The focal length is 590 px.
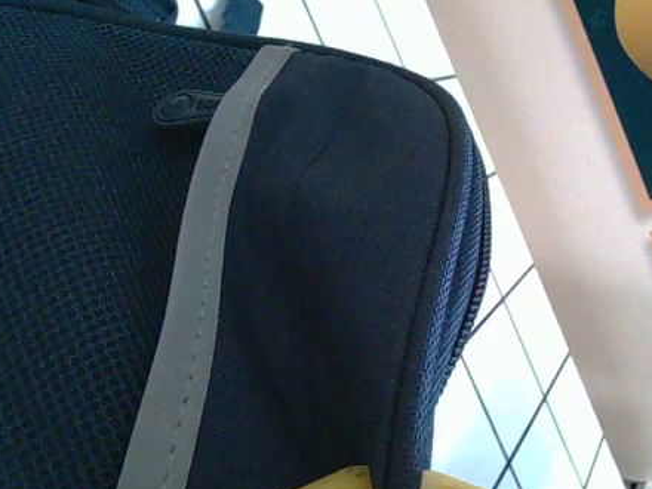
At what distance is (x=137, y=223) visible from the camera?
142 mm

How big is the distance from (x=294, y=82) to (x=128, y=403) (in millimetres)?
83

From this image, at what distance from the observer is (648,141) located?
0.545 meters

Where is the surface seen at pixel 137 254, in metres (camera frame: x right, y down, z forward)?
(-0.043, 0.002, 0.137)

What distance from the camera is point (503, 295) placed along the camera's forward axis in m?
0.508

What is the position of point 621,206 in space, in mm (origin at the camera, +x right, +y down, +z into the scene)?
(299, -39, 572)

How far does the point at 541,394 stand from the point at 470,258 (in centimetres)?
46.0

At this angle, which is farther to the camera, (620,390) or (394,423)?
(620,390)

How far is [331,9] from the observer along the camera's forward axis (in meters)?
0.439

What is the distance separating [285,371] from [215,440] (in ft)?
0.059

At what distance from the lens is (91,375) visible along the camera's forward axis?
119mm

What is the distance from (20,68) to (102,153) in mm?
38

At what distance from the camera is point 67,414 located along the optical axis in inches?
4.50

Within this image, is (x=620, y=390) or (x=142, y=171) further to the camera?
(x=620, y=390)

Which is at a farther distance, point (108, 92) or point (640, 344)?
point (640, 344)

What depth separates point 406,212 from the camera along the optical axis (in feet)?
0.334

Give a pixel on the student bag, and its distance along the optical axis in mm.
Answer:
(85, 301), 128 mm

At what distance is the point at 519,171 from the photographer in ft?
2.019
